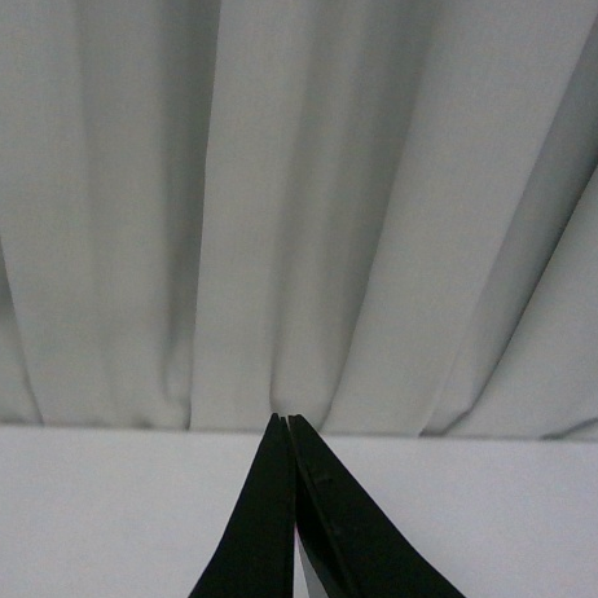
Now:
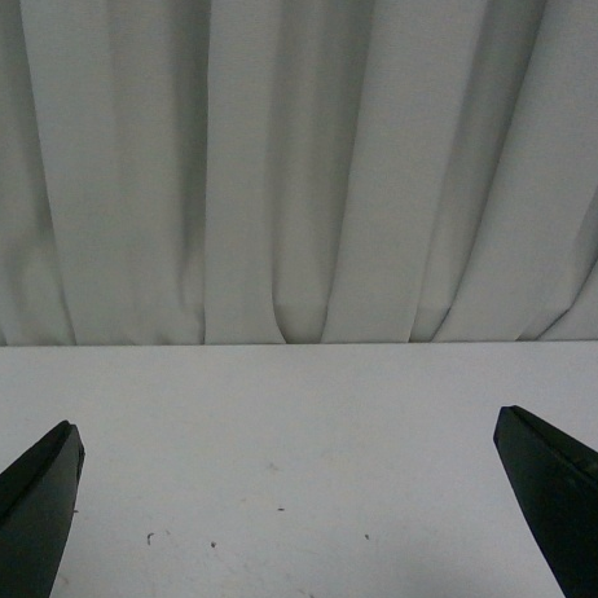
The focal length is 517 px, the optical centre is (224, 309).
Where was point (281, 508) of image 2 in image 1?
out of view
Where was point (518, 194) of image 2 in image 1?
[565, 302]
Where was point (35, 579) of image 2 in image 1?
on the gripper
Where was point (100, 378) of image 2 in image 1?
[67, 473]
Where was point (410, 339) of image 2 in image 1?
[422, 433]
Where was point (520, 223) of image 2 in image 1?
[563, 331]
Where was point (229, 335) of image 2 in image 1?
[218, 423]
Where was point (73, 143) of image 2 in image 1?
[36, 223]
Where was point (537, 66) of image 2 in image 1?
out of view
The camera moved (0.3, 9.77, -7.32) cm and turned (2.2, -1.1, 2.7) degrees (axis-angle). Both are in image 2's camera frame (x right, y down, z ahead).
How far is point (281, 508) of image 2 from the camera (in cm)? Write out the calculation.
Same point in image 1: out of view, so can't triangulate
Estimated depth: about 39.1 cm
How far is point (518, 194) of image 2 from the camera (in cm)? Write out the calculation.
Same point in image 1: (565, 302)
Lens distortion: small
Without the rotation = (565, 302) rotated by (-2.2, 1.1, -2.7) degrees = (579, 305)
Disparity in y = 305 - 194 = 111 px
Pixels from centre = 305 - 309 = -4 px
Depth = (focal length * move down - pixels from centre * move ahead) / disparity = (517 * 9.77 - (-4) * (-7.32)) / 111 = (5051.09 - 29.28) / 111 = 5021.81 / 111 = 45.2 cm
